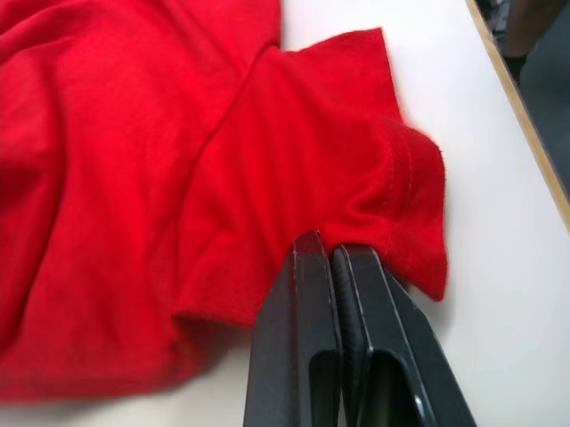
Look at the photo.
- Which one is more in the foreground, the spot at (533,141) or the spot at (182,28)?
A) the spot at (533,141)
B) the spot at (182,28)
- A)
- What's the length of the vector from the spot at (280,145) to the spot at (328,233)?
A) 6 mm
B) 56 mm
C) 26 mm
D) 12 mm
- B)
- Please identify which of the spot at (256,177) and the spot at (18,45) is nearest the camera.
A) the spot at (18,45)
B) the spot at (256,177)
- B)
